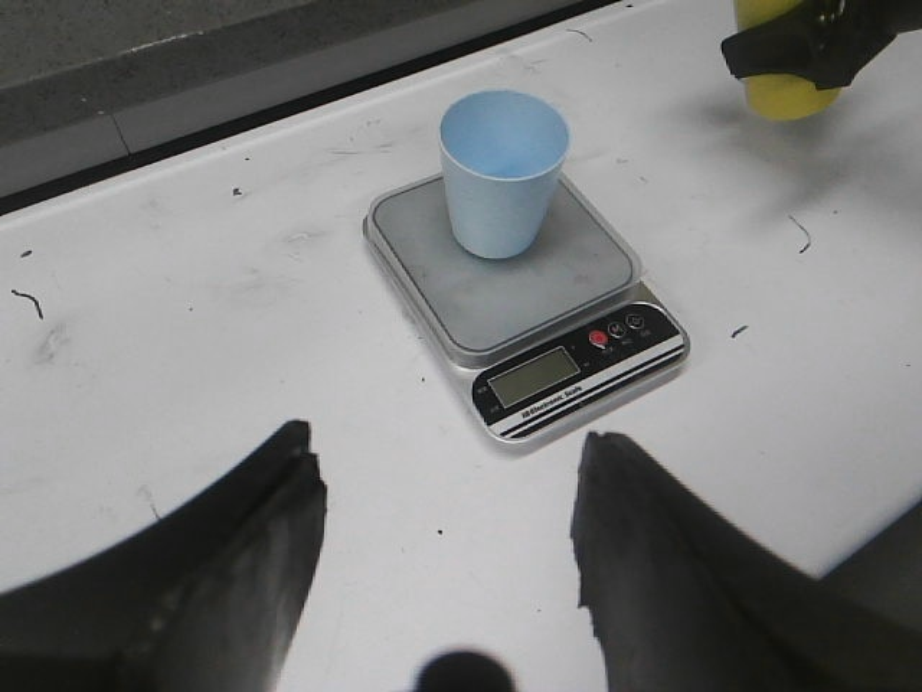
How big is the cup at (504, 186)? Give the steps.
Physical size ≈ 9.9 cm
Opposite edges: (504, 91), (504, 257)
Size in the image = 257 − 91 = 166 px
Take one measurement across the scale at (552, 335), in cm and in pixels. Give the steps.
Physical size ≈ 14.4 cm
Opposite edges: (431, 344), (615, 232)
Size in the image = √((615 − 431)² + (344 − 232)²) = 215 px
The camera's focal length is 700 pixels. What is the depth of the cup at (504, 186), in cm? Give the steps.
Depth = focal length × physical size ÷ size in the image = 700 × 9.9 ÷ 166 = 41.7 cm
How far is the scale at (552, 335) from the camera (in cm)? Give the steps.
Depth = focal length × physical size ÷ size in the image = 700 × 14.4 ÷ 215 = 46.9 cm
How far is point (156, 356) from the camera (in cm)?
44.8
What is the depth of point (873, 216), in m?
0.54
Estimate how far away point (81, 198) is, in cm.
52.5
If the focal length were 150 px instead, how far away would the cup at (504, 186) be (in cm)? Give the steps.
Depth = focal length × physical size ÷ size in the image = 150 × 9.9 ÷ 166 = 8.9 cm
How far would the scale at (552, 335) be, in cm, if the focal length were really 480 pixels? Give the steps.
Depth = focal length × physical size ÷ size in the image = 480 × 14.4 ÷ 215 = 32.1 cm
